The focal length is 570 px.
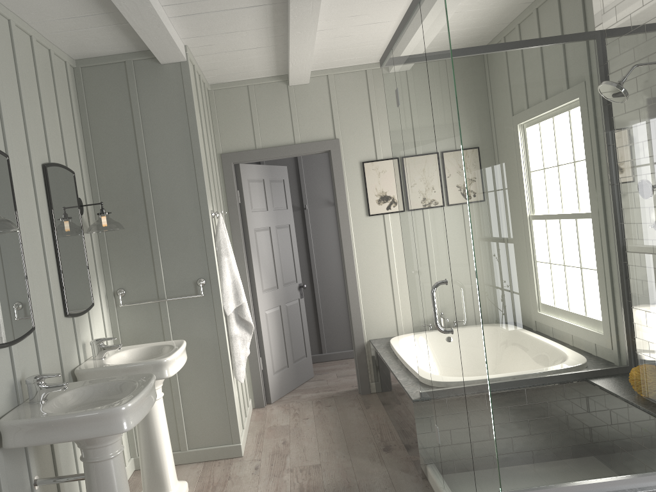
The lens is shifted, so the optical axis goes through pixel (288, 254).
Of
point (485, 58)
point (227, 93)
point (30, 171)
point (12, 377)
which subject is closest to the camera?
point (485, 58)

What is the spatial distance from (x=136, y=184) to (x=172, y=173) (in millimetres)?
255

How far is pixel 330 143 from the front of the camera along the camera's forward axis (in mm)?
4758

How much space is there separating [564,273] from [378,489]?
1.79 m

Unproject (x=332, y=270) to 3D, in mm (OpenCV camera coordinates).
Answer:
(483, 165, 6151)

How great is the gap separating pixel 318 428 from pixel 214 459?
2.66ft

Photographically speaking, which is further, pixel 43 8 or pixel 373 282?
pixel 373 282

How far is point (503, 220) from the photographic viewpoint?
1.94 metres

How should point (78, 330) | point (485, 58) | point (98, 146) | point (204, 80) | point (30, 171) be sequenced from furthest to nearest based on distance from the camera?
point (204, 80) > point (98, 146) > point (78, 330) > point (30, 171) > point (485, 58)

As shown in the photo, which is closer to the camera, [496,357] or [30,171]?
[496,357]

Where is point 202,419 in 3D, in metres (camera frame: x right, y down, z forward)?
(-0.59, 1.13, 3.86)

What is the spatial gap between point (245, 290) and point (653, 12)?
11.5ft

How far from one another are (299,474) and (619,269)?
2.28 meters

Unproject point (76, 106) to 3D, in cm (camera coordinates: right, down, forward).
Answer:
(-138, -97, 370)

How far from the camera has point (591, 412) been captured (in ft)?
6.48

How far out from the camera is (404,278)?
484 centimetres

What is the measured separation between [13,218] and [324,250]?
3.90 meters

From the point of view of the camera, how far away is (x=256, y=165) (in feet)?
16.6

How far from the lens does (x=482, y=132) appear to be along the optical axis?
193 centimetres

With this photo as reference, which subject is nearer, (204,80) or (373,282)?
(204,80)

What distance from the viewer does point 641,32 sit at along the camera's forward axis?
1909mm

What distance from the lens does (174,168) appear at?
149 inches

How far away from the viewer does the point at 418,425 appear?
3.19 m
